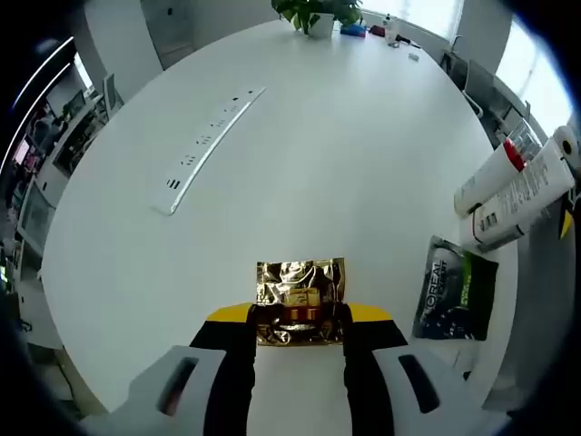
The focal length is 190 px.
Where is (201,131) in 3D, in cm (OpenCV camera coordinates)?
(-15.4, -14.5, 27.1)

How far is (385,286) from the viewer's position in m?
0.17

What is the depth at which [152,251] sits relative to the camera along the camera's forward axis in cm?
19.1

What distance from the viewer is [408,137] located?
255 millimetres

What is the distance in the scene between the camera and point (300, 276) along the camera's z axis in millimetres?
128

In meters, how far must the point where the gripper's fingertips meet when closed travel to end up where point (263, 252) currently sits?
0.07

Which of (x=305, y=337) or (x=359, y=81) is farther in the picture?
(x=359, y=81)

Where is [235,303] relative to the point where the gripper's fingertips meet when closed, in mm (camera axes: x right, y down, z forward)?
(-55, 33, 44)

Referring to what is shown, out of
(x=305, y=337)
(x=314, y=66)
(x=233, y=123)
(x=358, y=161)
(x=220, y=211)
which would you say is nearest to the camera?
(x=305, y=337)

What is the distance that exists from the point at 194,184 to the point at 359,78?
413mm

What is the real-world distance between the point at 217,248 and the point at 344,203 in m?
0.15

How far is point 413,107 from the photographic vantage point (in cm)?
29.7

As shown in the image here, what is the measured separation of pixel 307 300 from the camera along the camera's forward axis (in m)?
0.12

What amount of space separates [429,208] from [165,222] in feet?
1.11

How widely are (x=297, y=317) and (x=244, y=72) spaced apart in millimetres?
512

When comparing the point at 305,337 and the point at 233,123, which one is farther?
the point at 233,123

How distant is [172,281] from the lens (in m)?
0.18

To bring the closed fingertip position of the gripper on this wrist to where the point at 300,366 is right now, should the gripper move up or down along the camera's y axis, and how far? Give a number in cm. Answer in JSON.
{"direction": "down", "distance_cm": 8.9}

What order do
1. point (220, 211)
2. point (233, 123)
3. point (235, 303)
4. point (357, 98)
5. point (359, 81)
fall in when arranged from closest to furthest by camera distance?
1. point (235, 303)
2. point (220, 211)
3. point (233, 123)
4. point (357, 98)
5. point (359, 81)

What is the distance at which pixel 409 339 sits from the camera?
5.65 inches

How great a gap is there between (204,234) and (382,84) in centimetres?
47.4

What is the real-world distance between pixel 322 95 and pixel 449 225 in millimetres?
300

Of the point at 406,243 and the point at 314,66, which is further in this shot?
the point at 314,66

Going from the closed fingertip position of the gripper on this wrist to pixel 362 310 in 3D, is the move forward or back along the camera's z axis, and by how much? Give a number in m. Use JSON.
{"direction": "back", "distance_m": 0.031}

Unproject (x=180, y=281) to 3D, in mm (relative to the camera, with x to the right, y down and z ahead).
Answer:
(-126, 69, 177)

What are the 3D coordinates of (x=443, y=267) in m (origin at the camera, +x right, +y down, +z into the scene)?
(0.173, 0.057, 0.168)

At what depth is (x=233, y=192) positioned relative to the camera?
0.22 meters
